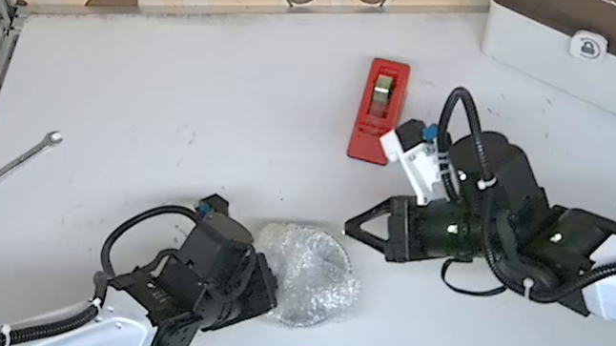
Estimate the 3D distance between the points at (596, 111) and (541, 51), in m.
0.154
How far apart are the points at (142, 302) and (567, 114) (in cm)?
73.7
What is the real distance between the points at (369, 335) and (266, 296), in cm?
20.5
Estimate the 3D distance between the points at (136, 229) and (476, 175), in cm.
42.3
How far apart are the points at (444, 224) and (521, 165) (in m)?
0.111
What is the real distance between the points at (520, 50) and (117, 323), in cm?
70.1
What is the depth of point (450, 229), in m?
0.691
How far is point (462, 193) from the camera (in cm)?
64.6
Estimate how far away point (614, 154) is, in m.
1.042
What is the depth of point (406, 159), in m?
0.743
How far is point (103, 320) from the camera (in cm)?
57.9
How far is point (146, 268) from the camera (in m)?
0.704
